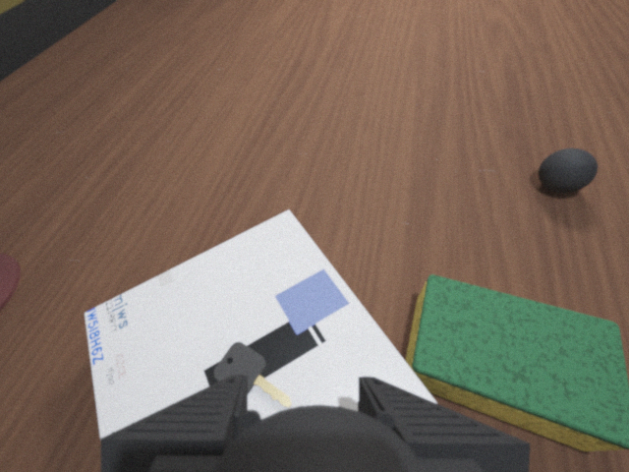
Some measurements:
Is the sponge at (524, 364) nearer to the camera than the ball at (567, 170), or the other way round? sponge
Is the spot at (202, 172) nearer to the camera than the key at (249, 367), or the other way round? key at (249, 367)
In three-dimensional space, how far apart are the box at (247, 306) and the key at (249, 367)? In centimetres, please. 4.0
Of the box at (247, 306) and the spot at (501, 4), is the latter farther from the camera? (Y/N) Y
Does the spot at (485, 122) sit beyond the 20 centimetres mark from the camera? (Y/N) Y
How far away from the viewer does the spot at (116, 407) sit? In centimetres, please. 17.2
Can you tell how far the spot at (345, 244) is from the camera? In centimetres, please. 28.2
